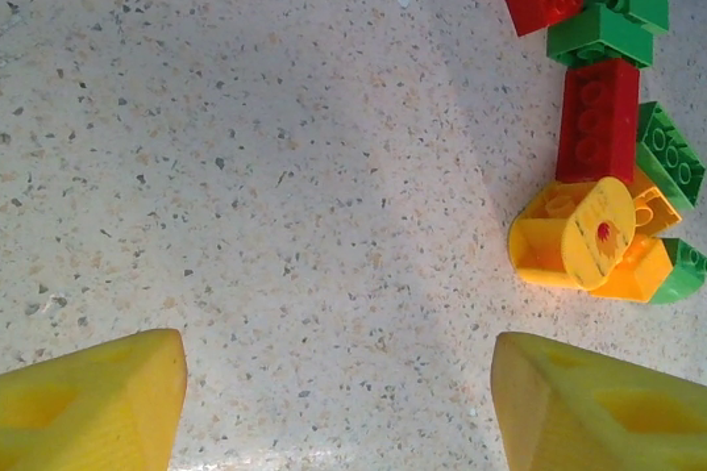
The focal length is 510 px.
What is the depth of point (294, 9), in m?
0.206
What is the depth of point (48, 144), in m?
0.158
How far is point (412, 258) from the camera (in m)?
0.224
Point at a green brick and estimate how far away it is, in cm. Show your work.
Location: (595, 36)
Endpoints: (548, 36), (652, 36)
Size in the image = 652 - 548 = 104 px
Real size ~ 5.6 cm
Distance from the camera = focal length * real size / size in the image = 510 * 5.6 / 104 = 27.5 cm
